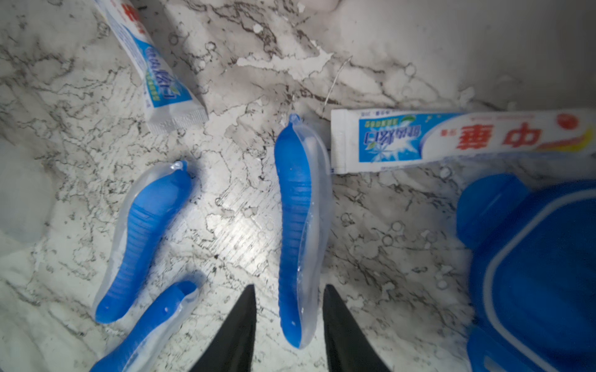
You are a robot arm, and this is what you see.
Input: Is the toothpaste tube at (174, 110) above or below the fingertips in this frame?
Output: Above
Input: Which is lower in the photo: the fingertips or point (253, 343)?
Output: Point (253, 343)
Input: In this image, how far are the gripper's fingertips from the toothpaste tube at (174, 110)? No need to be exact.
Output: About 4 inches
